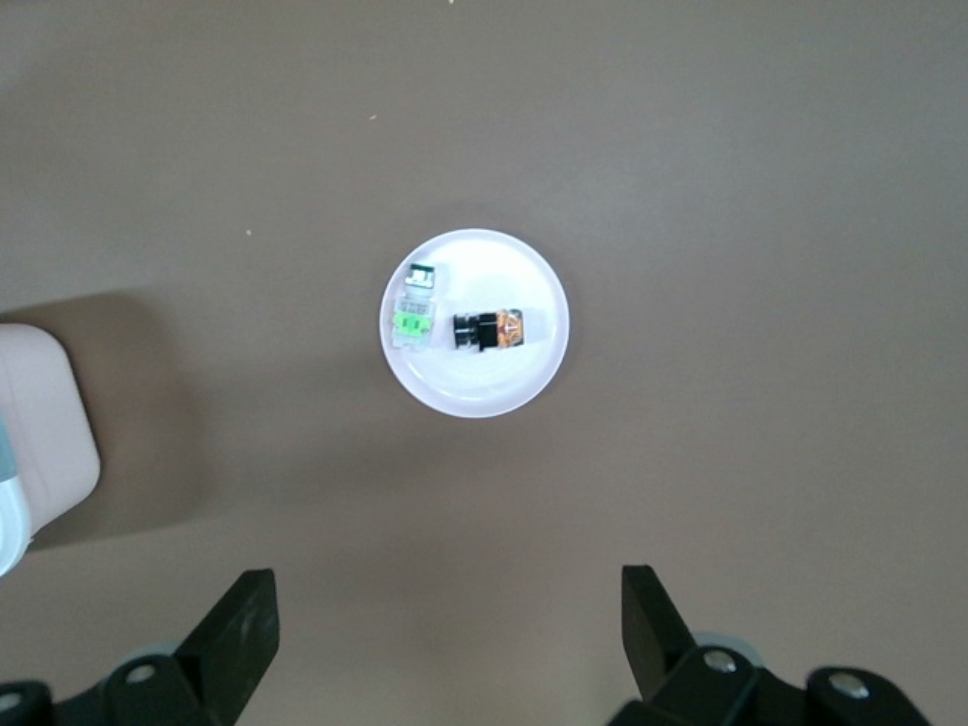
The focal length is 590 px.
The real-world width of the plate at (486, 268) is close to 18.4cm.
